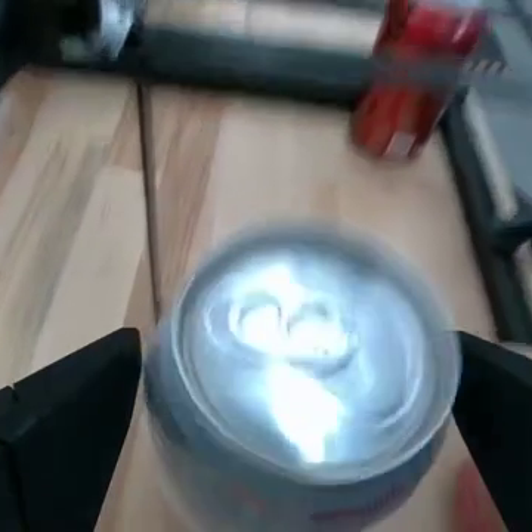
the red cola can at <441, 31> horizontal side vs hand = right
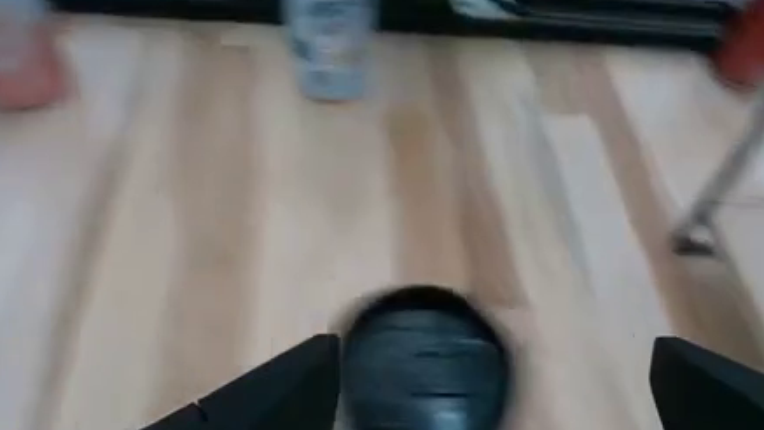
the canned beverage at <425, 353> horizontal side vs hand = left
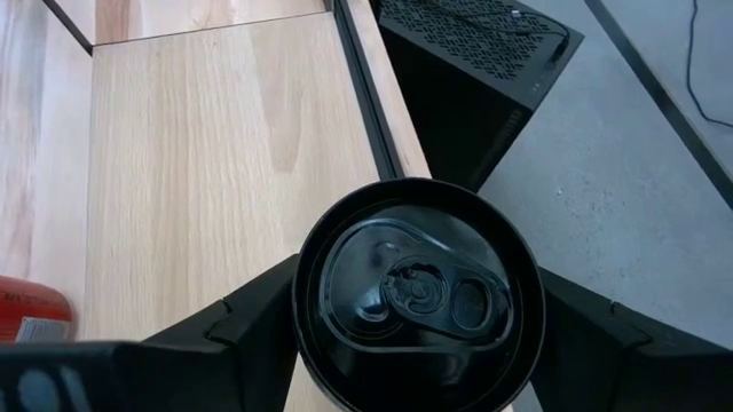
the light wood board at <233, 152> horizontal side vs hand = left
